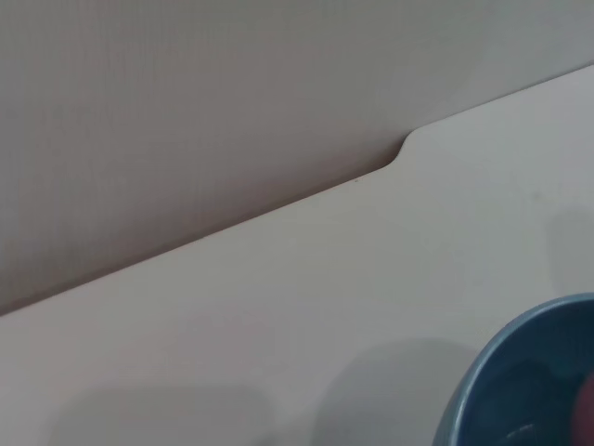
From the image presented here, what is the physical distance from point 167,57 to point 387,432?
0.717 feet

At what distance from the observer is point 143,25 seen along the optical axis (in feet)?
0.839

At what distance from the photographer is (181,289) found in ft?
1.095

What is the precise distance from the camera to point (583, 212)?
429 mm

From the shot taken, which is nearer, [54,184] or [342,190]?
[54,184]

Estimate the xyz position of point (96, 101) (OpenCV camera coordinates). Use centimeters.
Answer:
(-9.2, -5.9, 27.1)

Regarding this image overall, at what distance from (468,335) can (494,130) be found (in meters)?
0.212

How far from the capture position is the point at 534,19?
44.3 centimetres

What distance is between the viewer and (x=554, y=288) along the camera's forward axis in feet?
1.230

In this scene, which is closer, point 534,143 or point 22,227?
point 22,227

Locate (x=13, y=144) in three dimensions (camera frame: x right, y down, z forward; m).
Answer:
(-0.128, -0.037, 0.263)

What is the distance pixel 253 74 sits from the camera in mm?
315

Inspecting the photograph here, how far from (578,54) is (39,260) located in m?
0.499

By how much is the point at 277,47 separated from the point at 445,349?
197 mm

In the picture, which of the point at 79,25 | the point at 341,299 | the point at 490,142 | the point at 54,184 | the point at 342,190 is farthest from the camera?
the point at 490,142

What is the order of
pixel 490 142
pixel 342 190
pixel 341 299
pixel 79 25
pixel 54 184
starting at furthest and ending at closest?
pixel 490 142, pixel 342 190, pixel 341 299, pixel 54 184, pixel 79 25

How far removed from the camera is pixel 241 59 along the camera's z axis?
302 mm

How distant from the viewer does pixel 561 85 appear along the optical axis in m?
0.542

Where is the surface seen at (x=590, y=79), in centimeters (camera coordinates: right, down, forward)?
(29.3, -14.3, 55.8)

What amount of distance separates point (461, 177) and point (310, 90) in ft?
0.501

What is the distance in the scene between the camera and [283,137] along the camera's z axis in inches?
14.54

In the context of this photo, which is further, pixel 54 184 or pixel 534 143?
pixel 534 143

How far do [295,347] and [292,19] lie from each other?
0.179m
